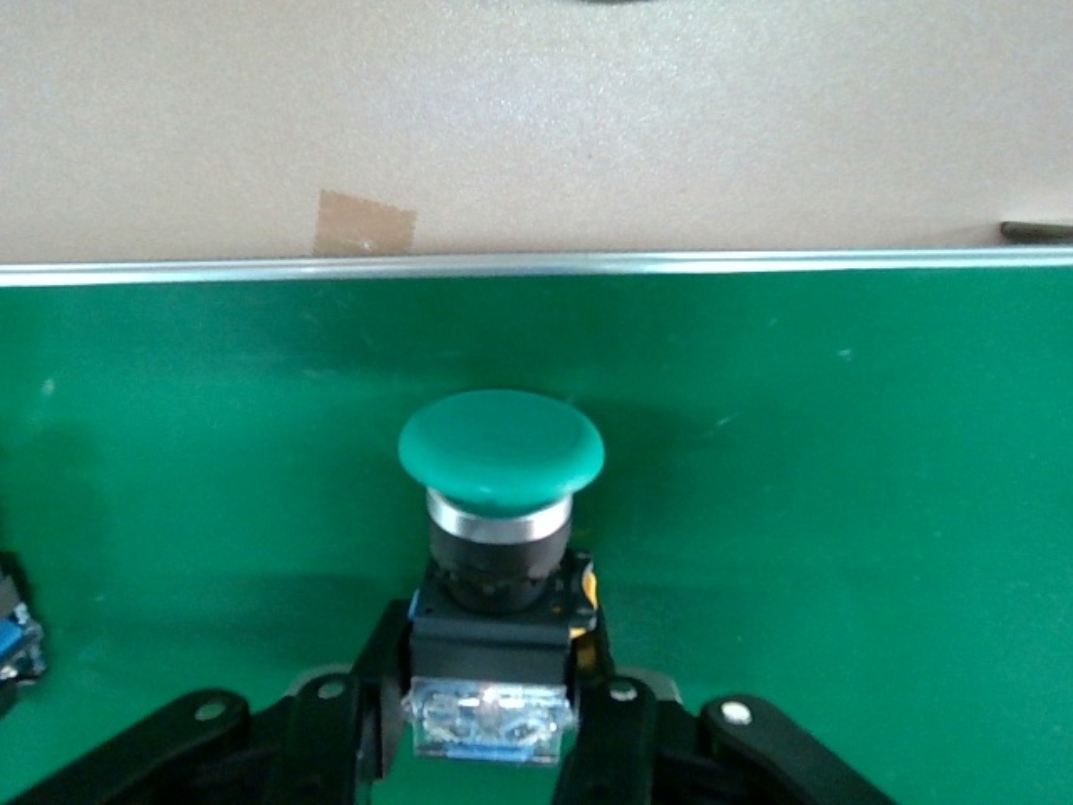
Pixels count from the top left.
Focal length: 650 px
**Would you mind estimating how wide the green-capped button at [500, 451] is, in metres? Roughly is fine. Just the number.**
0.04

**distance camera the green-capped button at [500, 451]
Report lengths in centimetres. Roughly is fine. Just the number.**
12

